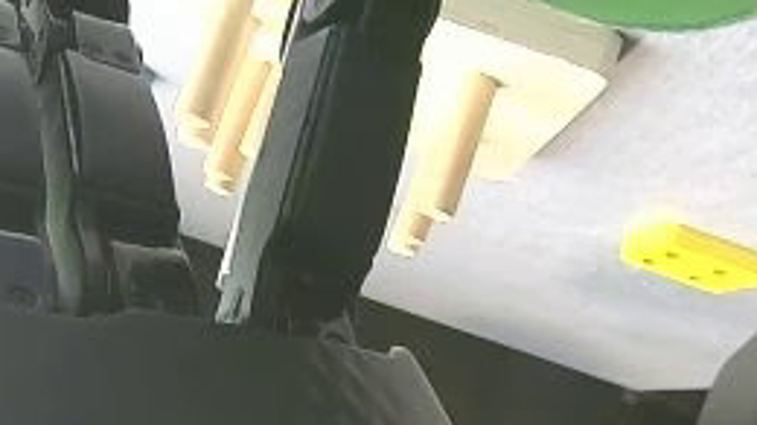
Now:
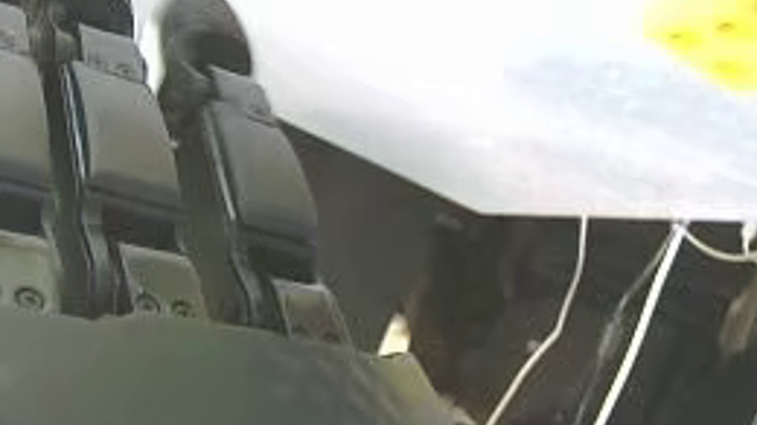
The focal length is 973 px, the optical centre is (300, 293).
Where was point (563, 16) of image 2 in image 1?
[583, 245]
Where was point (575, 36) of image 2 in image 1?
[599, 258]
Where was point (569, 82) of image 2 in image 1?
[619, 288]
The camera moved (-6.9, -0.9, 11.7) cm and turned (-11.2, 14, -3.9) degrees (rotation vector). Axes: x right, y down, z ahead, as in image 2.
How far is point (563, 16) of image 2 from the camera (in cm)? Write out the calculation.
Match in image 1: (583, 245)
Lens distortion: small
Corrected for the turn = (583, 245) rotated by (11.2, -14, 3.9) degrees = (350, 66)
Disparity in x = 350 − 563 = -213 px
Pixels from centre = 350 − 300 = 50 px
Depth = (focal length × move right − pixels from centre × move ahead) / disparity = (973 × (-6.9) − 50 × 11.7) / (-213) = (-6713.7 − 585) / (-213) = -7298.7 / (-213) = 34.3 cm
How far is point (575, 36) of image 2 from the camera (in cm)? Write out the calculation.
Match in image 1: (599, 258)
Lens distortion: small
Corrected for the turn = (599, 258) rotated by (11.2, -14, 3.9) degrees = (364, 81)
Disparity in x = 364 − 575 = -211 px
Pixels from centre = 364 − 300 = 64 px
Depth = (focal length × move right − pixels from centre × move ahead) / disparity = (973 × (-6.9) − 64 × 11.7) / (-211) = (-6713.7 − 748.8) / (-211) = -7462.5 / (-211) = 35.4 cm
